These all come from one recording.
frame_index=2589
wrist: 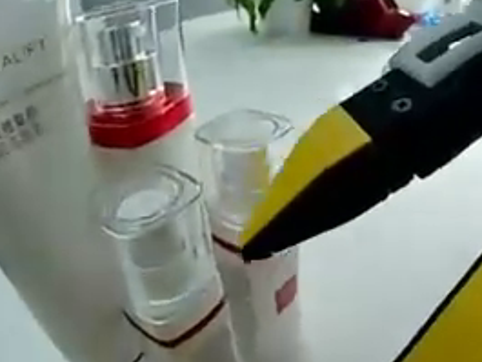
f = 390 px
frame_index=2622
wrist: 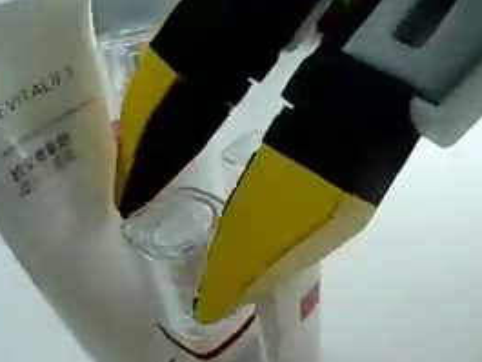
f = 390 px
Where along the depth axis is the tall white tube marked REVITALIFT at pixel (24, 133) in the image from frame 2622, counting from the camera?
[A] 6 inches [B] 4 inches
[B] 4 inches
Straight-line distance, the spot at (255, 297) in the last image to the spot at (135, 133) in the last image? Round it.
2 inches
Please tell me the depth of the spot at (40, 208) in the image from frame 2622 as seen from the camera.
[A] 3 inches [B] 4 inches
[B] 4 inches
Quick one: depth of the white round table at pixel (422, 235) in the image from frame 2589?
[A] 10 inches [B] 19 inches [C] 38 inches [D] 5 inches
[A] 10 inches
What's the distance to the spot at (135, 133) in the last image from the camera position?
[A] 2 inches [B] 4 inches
[B] 4 inches
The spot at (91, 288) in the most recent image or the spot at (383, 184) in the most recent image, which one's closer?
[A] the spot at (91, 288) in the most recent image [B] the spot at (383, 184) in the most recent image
[B] the spot at (383, 184) in the most recent image
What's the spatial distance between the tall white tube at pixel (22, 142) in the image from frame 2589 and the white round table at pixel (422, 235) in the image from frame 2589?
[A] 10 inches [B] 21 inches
[A] 10 inches
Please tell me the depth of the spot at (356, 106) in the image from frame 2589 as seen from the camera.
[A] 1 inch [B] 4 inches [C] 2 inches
[B] 4 inches
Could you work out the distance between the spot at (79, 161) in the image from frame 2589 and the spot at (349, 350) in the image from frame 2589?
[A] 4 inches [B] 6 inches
[B] 6 inches
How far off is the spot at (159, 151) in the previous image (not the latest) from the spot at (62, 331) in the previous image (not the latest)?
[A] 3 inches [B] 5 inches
[A] 3 inches
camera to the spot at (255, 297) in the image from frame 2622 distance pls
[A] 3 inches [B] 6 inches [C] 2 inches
[A] 3 inches
